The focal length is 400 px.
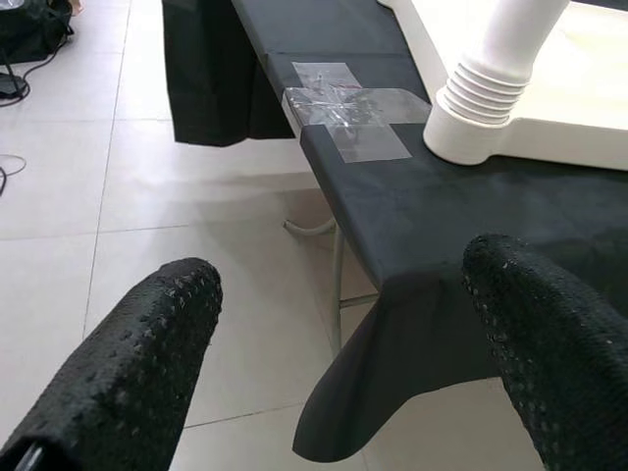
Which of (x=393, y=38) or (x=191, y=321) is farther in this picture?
(x=393, y=38)

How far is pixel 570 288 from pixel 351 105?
0.27m

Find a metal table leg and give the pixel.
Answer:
(339,285)

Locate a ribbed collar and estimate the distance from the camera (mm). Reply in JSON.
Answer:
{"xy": [490, 97], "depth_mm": 265}

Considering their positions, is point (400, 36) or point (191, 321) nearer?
point (191, 321)

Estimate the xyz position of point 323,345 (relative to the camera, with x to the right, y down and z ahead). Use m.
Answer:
(0.014, 0.260, 0.900)

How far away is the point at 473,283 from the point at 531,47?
0.22 meters

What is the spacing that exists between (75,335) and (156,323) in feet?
3.04

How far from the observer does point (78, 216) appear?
1.04 metres

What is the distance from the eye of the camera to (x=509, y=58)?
0.25 metres

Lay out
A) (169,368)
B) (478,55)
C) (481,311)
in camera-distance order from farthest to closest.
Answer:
(478,55) → (481,311) → (169,368)

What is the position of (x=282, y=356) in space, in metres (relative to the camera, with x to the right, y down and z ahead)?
(-0.077, 0.275, 0.870)

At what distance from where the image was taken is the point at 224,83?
0.87m

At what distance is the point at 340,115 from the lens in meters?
0.31

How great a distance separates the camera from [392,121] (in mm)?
314

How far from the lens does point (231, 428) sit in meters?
0.77

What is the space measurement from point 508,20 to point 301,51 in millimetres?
194

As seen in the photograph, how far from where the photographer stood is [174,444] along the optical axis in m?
0.07

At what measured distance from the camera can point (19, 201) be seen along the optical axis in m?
1.05
